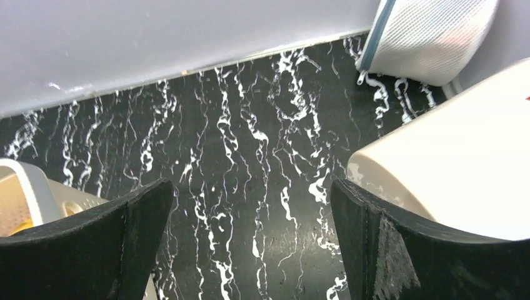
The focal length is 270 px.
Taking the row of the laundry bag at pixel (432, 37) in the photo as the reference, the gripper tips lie below it.
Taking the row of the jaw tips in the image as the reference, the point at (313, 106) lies above it.
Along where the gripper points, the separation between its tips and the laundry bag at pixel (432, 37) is 25.2cm.
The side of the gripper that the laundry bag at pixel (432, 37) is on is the right.
